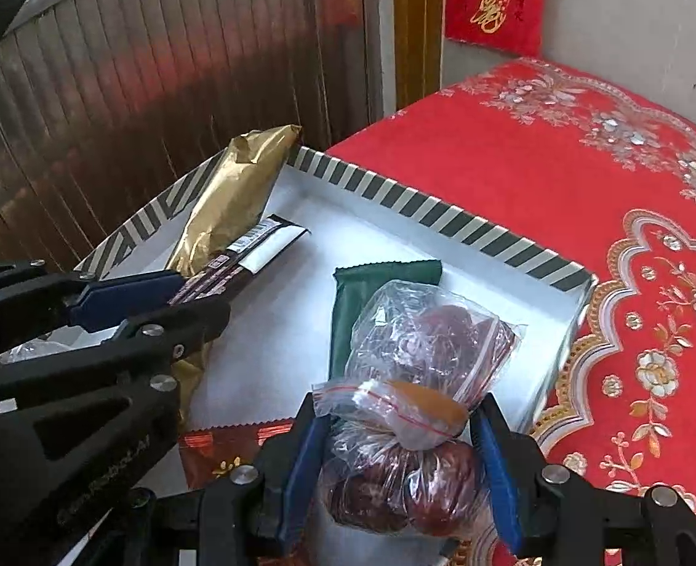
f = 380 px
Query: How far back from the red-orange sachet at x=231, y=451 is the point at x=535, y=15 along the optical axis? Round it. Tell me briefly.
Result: About 0.26 meters further away.
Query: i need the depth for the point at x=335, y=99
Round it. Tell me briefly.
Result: Roughly 0.53 meters.
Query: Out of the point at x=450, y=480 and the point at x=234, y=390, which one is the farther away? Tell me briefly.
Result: The point at x=234, y=390 is the more distant one.
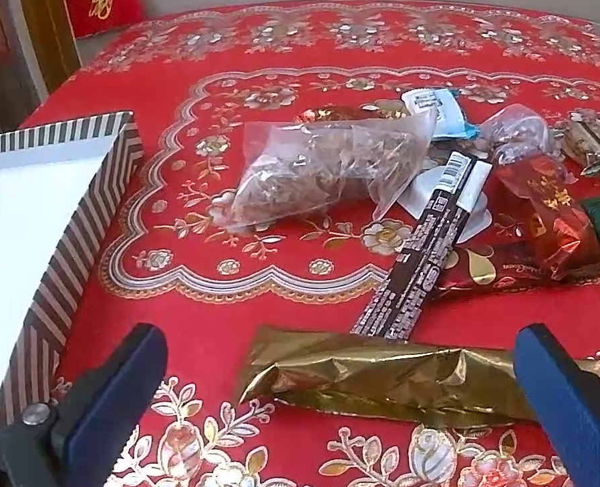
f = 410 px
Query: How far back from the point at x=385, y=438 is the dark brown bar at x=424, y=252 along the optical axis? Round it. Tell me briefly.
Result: About 0.04 meters further away.
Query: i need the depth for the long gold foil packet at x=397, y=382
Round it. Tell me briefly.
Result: Roughly 0.14 meters.
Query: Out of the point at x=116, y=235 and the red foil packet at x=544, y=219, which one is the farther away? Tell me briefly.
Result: The point at x=116, y=235 is the more distant one.
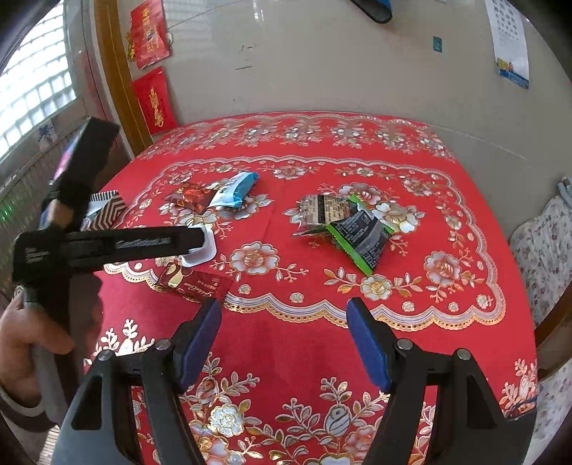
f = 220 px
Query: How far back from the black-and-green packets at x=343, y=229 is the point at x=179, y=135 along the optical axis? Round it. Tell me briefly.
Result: About 0.36 meters further away.
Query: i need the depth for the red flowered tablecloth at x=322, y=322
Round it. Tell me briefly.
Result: Roughly 0.17 meters.
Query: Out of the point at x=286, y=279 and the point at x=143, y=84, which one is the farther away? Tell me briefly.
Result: The point at x=143, y=84 is the more distant one.
